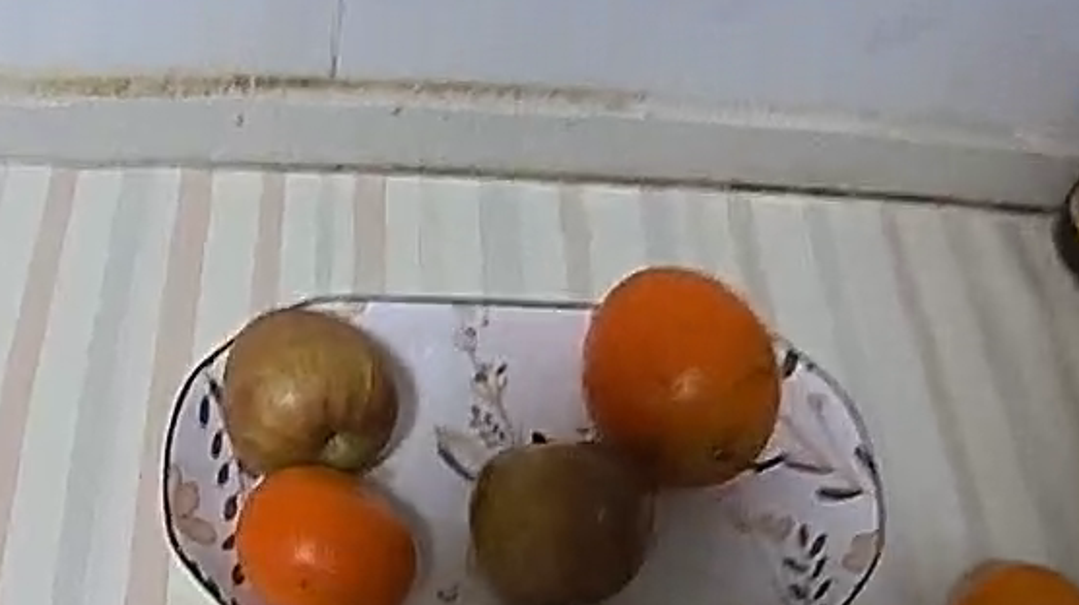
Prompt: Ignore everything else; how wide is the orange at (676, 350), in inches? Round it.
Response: Something like 3 in.

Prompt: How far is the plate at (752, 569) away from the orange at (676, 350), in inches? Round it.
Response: Close to 4 in.

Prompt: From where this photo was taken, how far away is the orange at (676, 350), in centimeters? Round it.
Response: It's about 42 cm away.

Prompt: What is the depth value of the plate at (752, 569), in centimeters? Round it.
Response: Maybe 44 cm.

